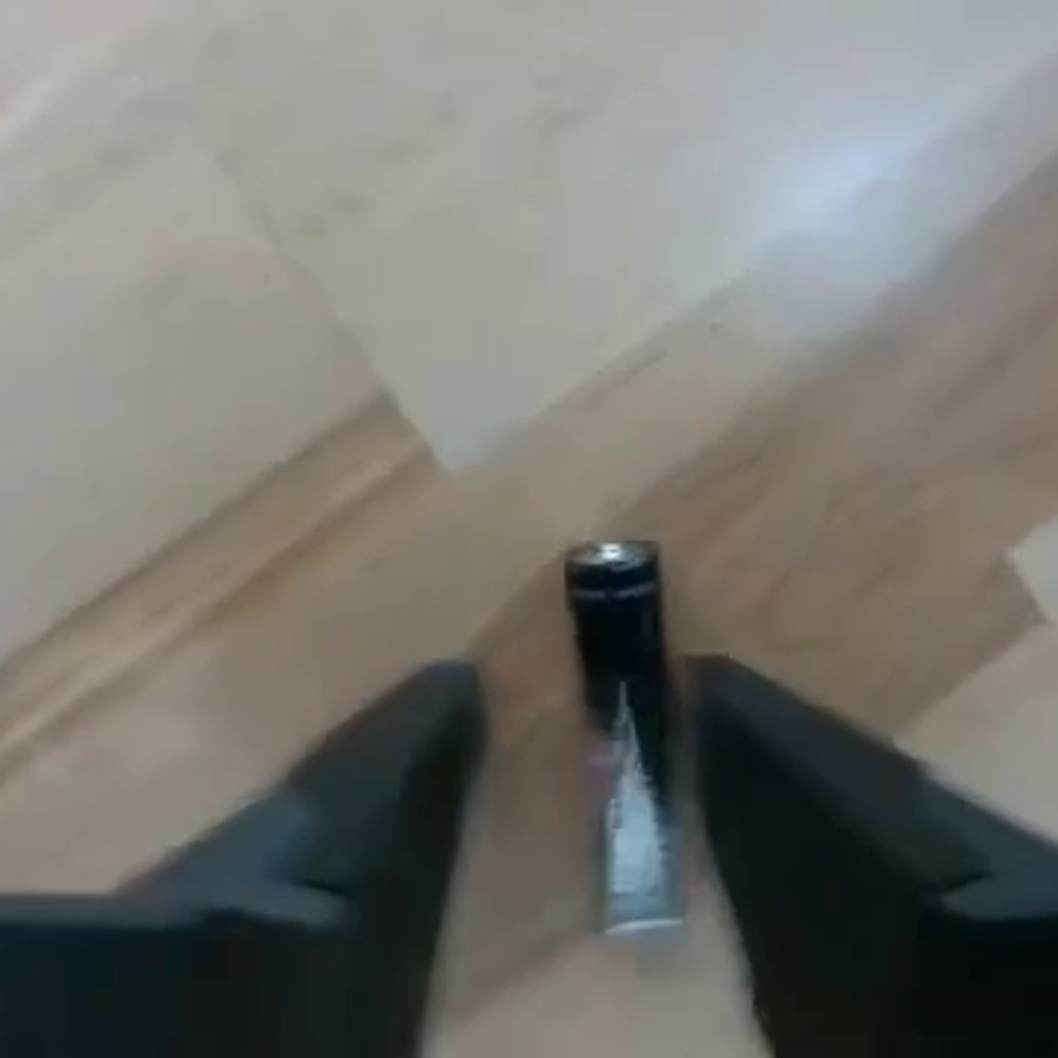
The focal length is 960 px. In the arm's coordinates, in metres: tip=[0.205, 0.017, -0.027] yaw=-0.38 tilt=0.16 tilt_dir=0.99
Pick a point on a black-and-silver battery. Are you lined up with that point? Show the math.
Black-and-silver battery: at (618, 706)
Spot straight below the gripper: (588, 703)
Offset right in the picture ≈ 0.001 m
Offset up in the picture ≈ 0.005 m
Picture right, in the arm's axes = (cos(yaw), sin(yaw)) = (cos(-0.38), sin(-0.38)) = (0.929, -0.371)
Picture up, in the arm's axes = (-sin(yaw), cos(yaw)) = (0.371, 0.929)
Move = offset right * picture right + offset up * picture up = 0.001 * (0.929, -0.371) + 0.005 * (0.371, 0.929) = (0.003, 0.004) m
Goal = tip + move = (0.205, 0.017) + (0.003, 0.004) = (0.208, 0.021) m
Distance to move = sqrt(0.003^2 + 0.004^2) = 0.005 m
Lined up (within 0.02 m)? 0.005 < 0.02, so yes
